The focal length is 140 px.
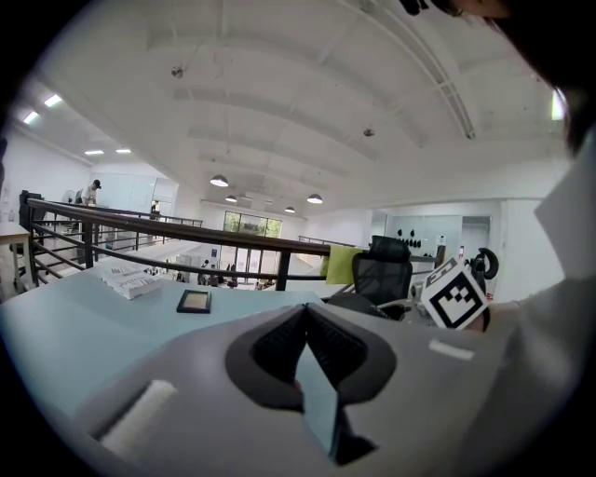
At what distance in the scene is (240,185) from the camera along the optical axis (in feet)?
19.794

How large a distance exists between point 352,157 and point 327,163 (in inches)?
33.98

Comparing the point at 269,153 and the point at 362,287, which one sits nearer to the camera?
the point at 362,287

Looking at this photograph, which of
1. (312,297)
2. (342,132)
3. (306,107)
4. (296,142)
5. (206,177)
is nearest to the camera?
(312,297)

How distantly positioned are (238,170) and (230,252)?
409.6 centimetres

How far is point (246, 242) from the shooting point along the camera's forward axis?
29.13 inches

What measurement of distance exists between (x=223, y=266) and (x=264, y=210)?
11.778ft

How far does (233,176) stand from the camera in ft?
17.657

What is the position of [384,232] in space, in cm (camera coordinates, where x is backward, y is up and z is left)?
(-503.1, 11.4, -326.4)

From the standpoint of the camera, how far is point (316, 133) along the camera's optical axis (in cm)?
314.8

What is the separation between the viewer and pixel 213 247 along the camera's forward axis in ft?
19.550

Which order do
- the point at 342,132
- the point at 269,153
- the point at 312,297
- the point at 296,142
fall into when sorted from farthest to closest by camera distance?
the point at 269,153 → the point at 296,142 → the point at 342,132 → the point at 312,297

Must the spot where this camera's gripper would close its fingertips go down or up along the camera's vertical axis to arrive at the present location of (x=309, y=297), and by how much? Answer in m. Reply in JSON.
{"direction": "down", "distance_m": 0.269}

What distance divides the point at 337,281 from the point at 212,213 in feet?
22.522

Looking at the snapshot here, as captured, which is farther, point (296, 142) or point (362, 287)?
point (296, 142)

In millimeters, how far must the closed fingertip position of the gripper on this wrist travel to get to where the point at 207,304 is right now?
501

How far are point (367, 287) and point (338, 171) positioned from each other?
4737 millimetres

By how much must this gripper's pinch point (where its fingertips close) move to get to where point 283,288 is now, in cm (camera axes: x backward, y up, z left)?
(-72.8, -27.6, 11.3)

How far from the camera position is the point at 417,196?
2629mm

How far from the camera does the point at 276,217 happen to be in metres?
6.789

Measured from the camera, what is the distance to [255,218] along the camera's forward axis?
261.18 inches

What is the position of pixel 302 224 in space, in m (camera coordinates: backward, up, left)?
(-6.986, 0.520, -0.081)

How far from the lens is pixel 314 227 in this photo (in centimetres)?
657.2

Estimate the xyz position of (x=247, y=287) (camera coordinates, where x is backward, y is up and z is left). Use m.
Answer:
(-5.110, -2.036, 2.080)

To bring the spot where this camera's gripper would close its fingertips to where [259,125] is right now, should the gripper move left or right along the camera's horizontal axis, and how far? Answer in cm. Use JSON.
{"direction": "left", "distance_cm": 107.5}

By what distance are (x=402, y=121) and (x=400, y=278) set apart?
10.531 feet

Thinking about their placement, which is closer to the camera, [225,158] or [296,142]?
[296,142]
